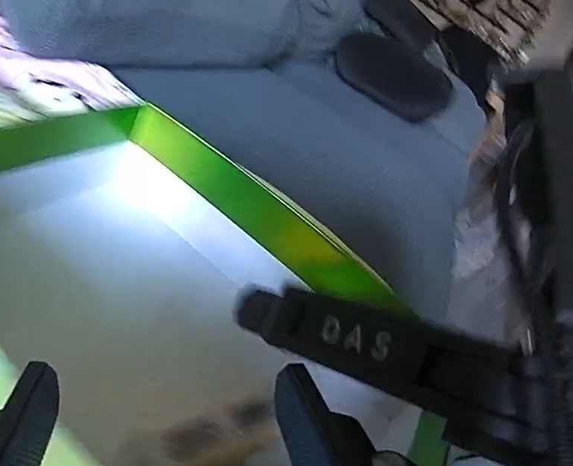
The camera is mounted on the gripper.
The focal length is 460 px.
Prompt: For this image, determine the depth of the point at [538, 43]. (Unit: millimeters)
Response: It's about 3944 millimeters away.

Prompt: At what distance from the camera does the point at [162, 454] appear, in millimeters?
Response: Around 187 millimeters.

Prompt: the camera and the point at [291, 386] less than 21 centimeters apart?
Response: yes

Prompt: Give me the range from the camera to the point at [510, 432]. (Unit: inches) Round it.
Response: The depth is 3 inches.

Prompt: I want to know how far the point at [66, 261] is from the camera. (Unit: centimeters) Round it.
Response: Roughly 24 centimeters.

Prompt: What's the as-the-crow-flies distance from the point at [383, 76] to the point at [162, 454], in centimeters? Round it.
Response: I get 127 centimeters.

